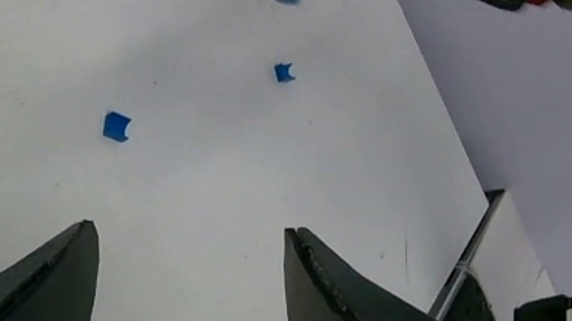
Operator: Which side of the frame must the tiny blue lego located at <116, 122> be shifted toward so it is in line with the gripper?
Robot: right
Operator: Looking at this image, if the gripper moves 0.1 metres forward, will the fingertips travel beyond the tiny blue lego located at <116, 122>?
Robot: no
